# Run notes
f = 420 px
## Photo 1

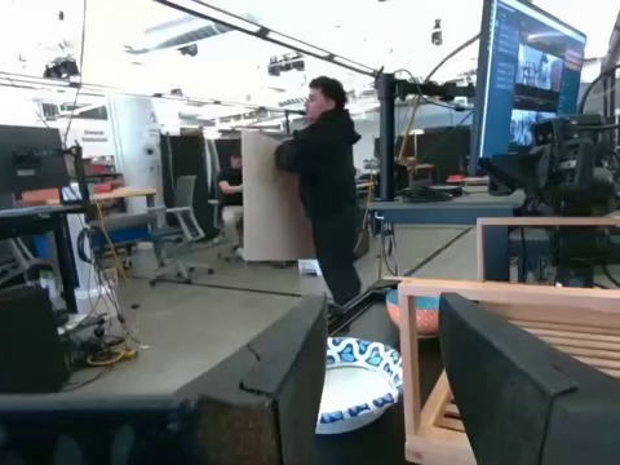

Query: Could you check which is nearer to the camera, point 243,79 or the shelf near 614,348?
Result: It's the shelf near 614,348.
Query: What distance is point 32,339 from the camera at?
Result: 2.32m.
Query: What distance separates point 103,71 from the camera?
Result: About 5.51m from the camera.
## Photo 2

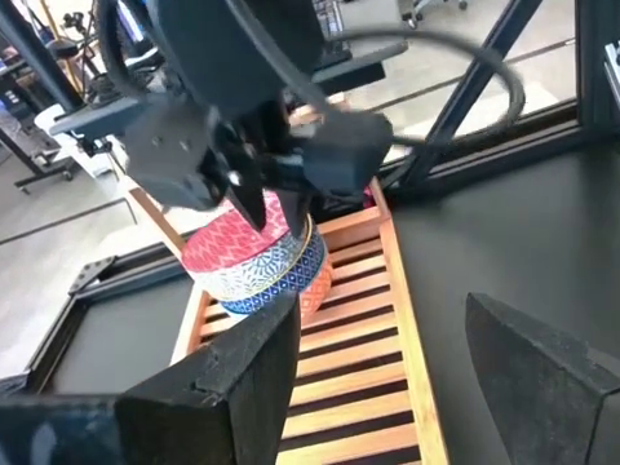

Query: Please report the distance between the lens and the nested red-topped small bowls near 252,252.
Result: It's 0.35m away.
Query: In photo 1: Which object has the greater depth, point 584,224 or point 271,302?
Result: That's point 271,302.
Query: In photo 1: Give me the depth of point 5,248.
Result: About 3.66m from the camera.
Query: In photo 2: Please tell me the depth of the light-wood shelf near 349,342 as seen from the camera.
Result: The light-wood shelf near 349,342 sits about 0.38m away.
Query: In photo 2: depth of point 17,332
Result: It's 2.38m away.
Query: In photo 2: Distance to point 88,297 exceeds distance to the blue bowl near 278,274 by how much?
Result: 0.26m farther.
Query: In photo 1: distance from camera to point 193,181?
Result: It's roughly 4.77m from the lens.
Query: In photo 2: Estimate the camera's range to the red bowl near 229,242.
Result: The camera is 0.38m from the red bowl near 229,242.
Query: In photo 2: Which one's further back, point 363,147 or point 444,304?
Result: It would be point 444,304.
